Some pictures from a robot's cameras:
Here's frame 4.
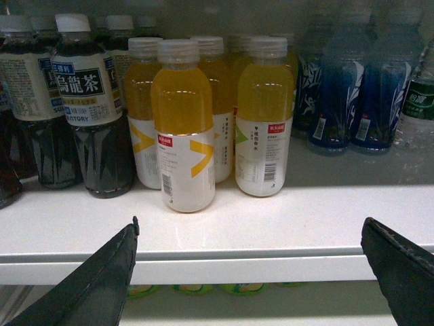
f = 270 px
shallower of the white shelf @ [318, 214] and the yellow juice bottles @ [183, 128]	yellow juice bottles
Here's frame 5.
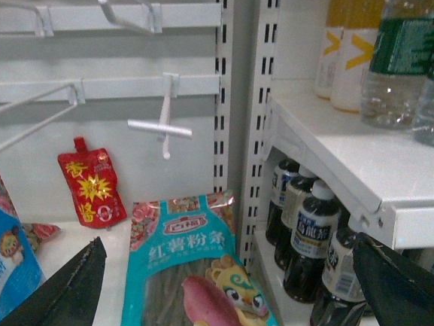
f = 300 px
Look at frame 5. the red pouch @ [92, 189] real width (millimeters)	90
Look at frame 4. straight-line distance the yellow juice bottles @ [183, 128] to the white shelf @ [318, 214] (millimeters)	186
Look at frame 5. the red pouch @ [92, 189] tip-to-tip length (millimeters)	180
